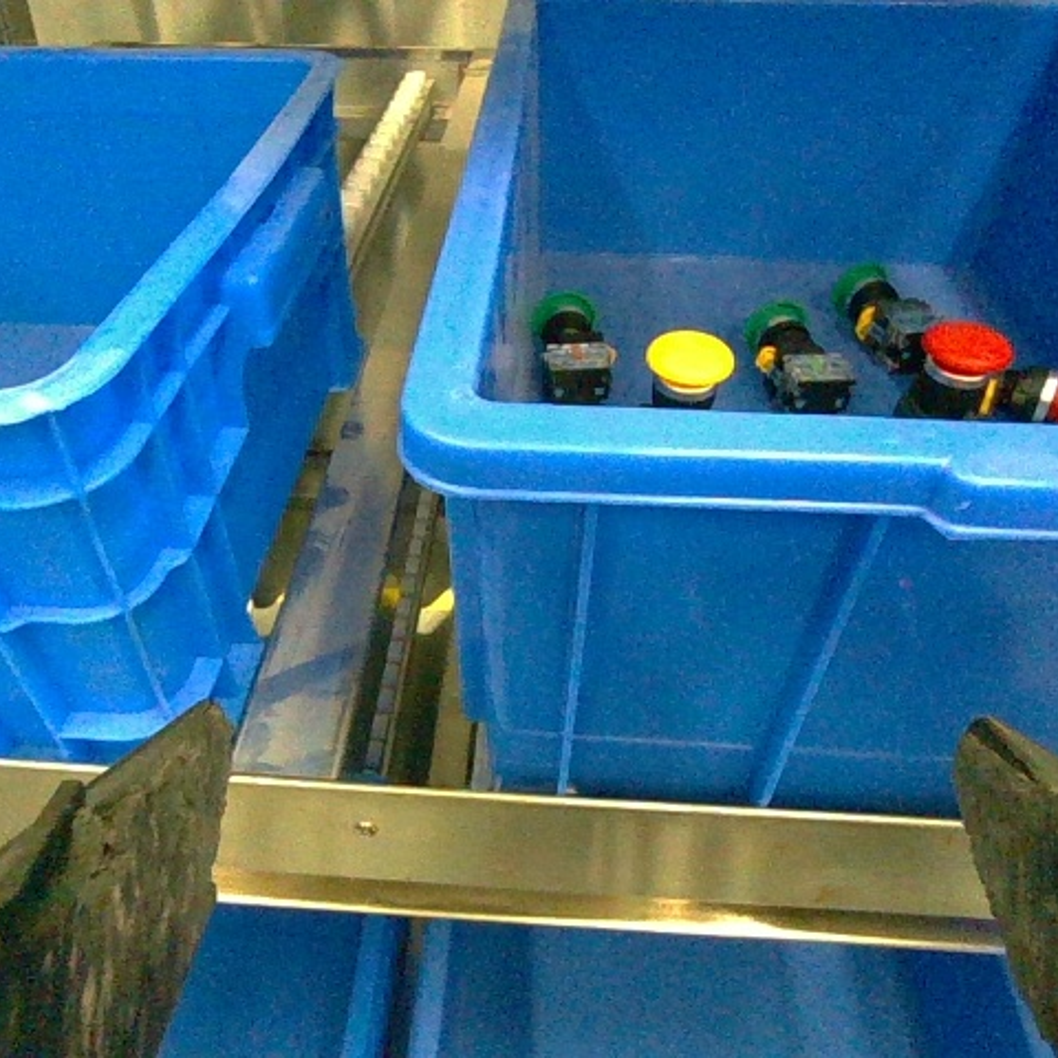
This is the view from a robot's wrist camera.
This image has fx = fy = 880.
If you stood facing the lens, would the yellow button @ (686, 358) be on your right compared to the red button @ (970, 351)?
yes

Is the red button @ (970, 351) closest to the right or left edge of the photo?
right

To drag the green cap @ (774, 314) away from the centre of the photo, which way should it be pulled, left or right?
right

